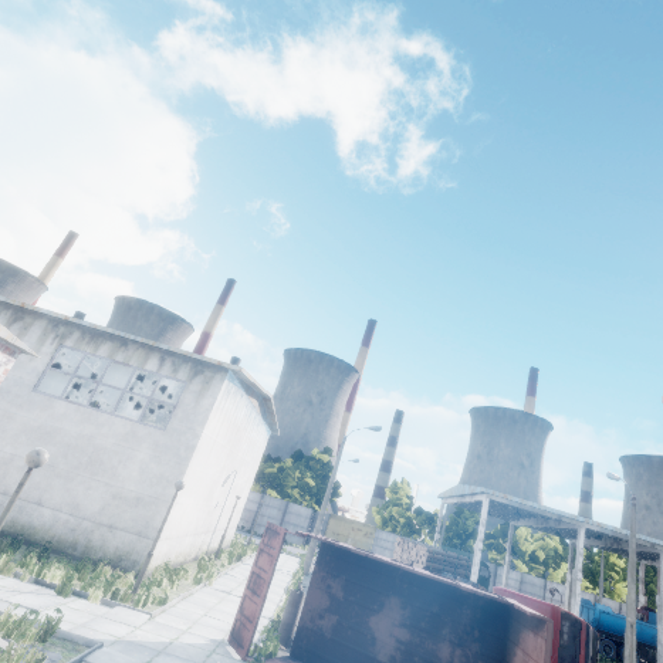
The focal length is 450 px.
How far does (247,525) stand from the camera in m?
48.1

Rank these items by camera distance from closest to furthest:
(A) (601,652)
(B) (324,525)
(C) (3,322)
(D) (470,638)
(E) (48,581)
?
(D) (470,638)
(E) (48,581)
(C) (3,322)
(A) (601,652)
(B) (324,525)

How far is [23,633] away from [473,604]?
9.58m

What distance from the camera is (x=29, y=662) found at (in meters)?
8.85

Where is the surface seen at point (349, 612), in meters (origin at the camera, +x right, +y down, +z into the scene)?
(0.59, 7.60, 12.69)

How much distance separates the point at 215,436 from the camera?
20.6 metres

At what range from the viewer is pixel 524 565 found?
54.8 meters

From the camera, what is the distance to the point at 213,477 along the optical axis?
22.5 metres

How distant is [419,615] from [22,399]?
16795 mm

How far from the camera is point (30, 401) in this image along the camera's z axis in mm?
19184

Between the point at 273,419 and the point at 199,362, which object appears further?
the point at 273,419

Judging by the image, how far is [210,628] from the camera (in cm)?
1393

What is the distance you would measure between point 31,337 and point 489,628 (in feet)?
65.1

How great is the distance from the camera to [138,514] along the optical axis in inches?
697

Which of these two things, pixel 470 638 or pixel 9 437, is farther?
pixel 9 437

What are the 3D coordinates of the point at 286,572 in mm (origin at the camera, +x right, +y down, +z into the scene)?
(-2512, 14354, 28168)

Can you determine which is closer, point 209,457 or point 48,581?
point 48,581

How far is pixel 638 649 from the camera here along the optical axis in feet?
101

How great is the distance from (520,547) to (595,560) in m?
9.06

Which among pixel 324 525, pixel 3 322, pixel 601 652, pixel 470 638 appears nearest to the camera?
pixel 470 638

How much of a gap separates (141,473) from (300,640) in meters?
8.75

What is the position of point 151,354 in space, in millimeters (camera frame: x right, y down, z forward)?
(-7427, 912, 19903)

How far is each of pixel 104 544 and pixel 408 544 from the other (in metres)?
22.7
